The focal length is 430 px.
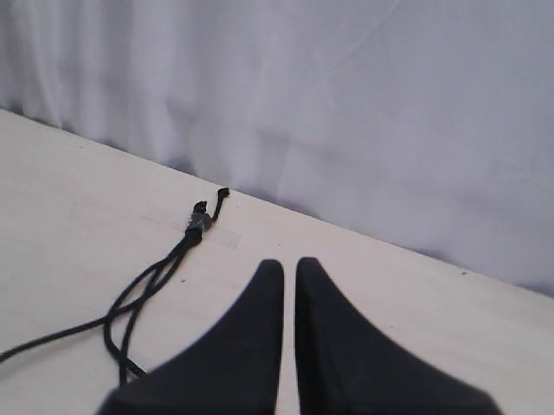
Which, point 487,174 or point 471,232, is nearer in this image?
point 487,174

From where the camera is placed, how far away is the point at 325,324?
8.0 centimetres

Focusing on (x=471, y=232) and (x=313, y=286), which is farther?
(x=471, y=232)

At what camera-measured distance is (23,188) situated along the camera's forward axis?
0.611 m

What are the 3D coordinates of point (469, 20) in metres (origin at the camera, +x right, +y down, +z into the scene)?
(0.222, -0.194, 0.493)

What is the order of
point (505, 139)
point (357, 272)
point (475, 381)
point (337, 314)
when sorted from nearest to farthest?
point (337, 314) < point (475, 381) < point (505, 139) < point (357, 272)

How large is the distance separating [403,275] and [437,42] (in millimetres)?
316

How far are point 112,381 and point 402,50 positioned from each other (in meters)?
0.488

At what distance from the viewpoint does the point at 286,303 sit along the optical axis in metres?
0.109

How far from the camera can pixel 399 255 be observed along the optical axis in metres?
0.654

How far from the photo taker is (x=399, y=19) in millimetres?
516

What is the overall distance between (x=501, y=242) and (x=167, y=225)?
0.480 m

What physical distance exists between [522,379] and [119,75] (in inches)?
27.12

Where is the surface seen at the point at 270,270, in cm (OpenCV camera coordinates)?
(-0.1, 2.0, 10.6)

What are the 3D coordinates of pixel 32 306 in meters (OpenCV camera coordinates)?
(-0.260, 0.125, 0.461)

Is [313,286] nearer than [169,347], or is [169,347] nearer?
[313,286]

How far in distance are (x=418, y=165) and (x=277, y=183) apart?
0.718 feet

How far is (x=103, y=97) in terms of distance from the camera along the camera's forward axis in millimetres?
705

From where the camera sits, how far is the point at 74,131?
0.762m

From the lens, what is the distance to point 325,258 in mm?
615

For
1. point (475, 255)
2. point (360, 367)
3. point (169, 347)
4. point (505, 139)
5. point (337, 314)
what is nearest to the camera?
point (360, 367)

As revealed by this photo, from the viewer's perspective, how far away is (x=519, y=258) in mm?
624

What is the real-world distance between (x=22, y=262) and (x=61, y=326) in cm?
11.0
